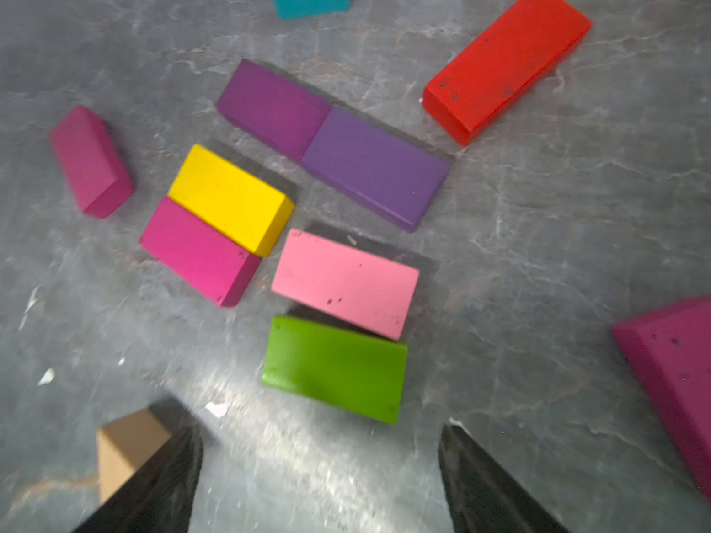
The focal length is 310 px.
Prompt: How far left or right of the fingertips is the green block at column 340, row 367?
Response: right 0.3 inches

Prompt: Find the left/right offset of the long magenta brick at column 90, row 161 relative to the tips of the gripper.
Response: left 5.3 inches

Prompt: Give the end-effector-frame move to the pink brick at column 343, row 281, all three parts.
Response: right 0.4 inches, then up 0.9 inches, then forward 2.2 inches

Prompt: remaining gripper advance to the green block at column 340, row 367?
Response: 1.4 inches

Prompt: How far ahead along the tool axis is the long magenta brick at column 90, row 161 from the TCP?
Response: 4.8 inches

Prompt: On the wrist camera, does the arm need to shift up or down to be pointed dead at the long magenta brick at column 90, row 161?
Response: up

